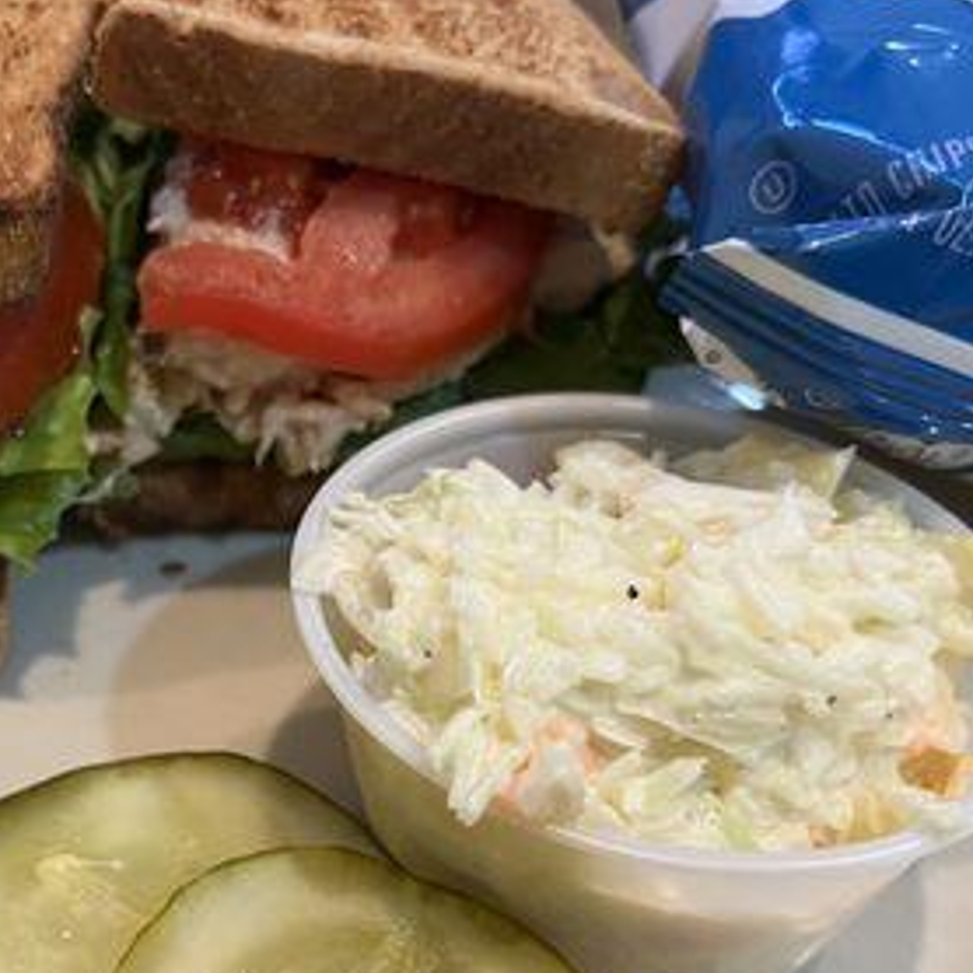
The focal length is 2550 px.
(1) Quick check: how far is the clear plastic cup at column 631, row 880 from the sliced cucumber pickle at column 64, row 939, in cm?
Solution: 5.1 cm
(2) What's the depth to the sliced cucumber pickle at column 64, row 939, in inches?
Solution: Close to 9.1 in.
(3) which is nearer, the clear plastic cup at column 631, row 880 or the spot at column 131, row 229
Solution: That's the clear plastic cup at column 631, row 880.
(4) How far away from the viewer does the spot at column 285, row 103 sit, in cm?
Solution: Somewhere near 27.3 cm.
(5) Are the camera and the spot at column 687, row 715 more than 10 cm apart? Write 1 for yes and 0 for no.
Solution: 1
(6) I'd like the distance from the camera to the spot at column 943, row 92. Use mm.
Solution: The spot at column 943, row 92 sits about 252 mm away.
